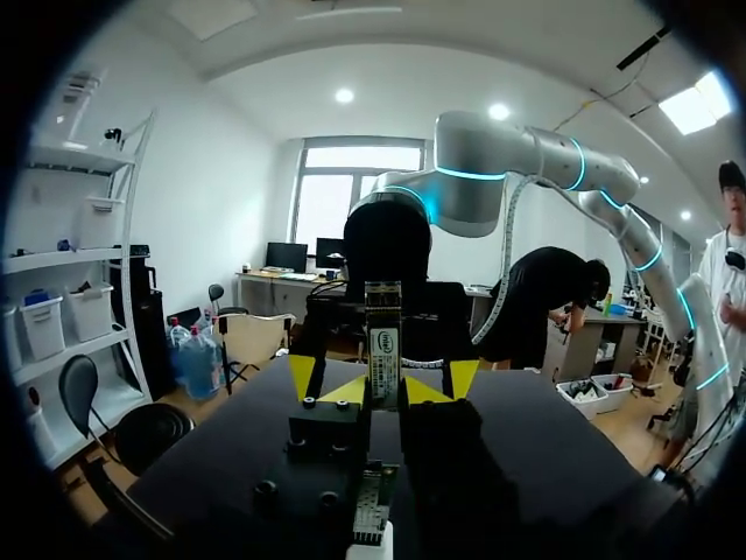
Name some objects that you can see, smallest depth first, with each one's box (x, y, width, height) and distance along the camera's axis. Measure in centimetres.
- beige chair: [213, 314, 83, 82]; 117.1 cm
- black chair: [209, 284, 40, 31]; 189.0 cm
- wooden desk: [237, 271, 255, 64]; 284.2 cm
- black computer monitor: [265, 243, 43, 30]; 289.5 cm

